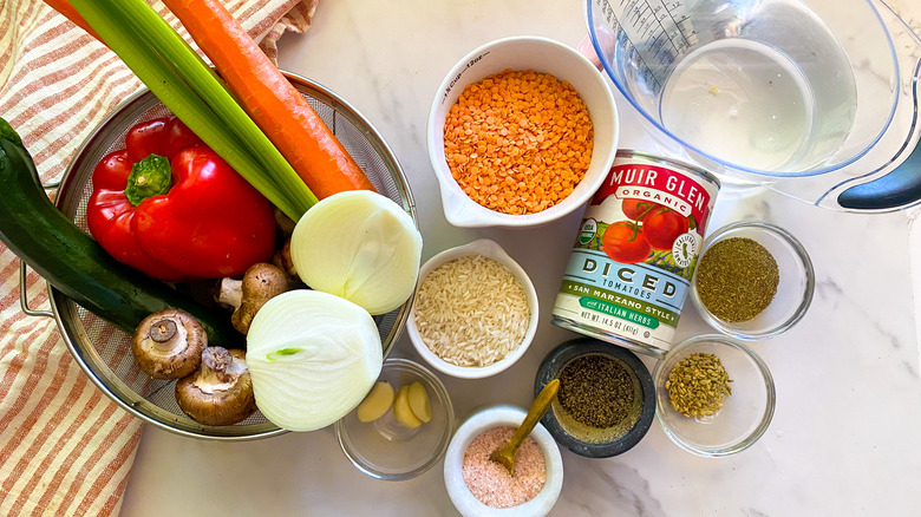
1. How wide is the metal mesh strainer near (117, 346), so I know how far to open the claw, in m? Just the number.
0.216
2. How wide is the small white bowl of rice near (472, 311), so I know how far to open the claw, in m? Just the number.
0.076
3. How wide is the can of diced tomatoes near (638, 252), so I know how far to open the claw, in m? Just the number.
0.070
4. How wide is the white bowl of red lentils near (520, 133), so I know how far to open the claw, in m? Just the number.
0.111
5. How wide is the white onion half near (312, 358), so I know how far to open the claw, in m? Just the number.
0.072
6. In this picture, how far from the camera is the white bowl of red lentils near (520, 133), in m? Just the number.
0.532
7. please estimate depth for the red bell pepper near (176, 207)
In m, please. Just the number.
0.477
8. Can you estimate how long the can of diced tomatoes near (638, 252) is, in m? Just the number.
0.112
